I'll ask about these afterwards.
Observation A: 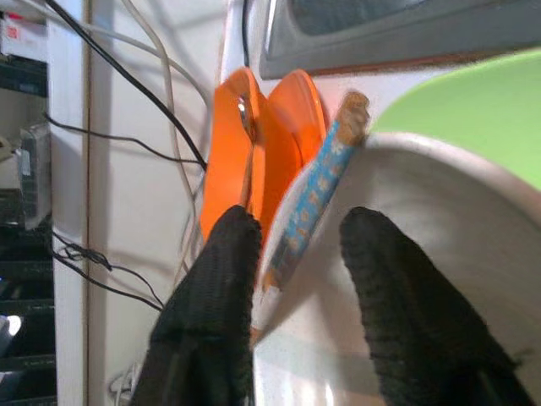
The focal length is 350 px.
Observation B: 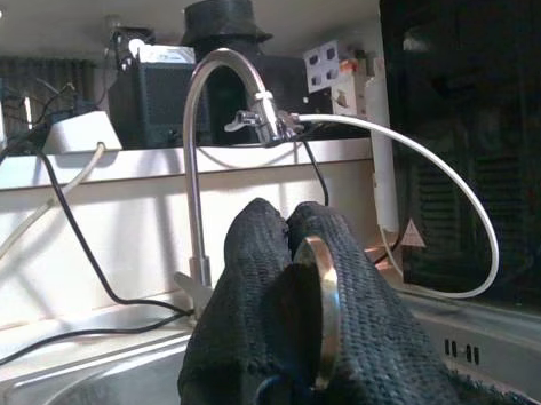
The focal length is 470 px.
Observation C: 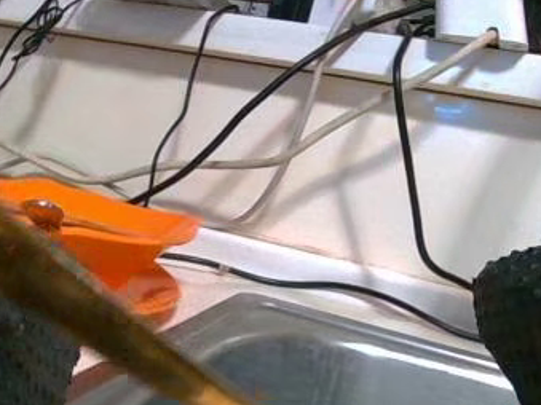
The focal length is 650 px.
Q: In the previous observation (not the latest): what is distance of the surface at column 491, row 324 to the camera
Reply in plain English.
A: From where the picture was taken, the surface at column 491, row 324 is about 21.8 inches away.
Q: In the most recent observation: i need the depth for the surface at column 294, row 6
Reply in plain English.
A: Relative to the camera, the surface at column 294, row 6 sits at a depth of 25.7 inches.
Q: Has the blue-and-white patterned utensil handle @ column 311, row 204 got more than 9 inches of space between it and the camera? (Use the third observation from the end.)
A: no
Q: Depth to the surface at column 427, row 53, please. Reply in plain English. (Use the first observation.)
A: In camera coordinates, the surface at column 427, row 53 has a depth of 6.7 inches.
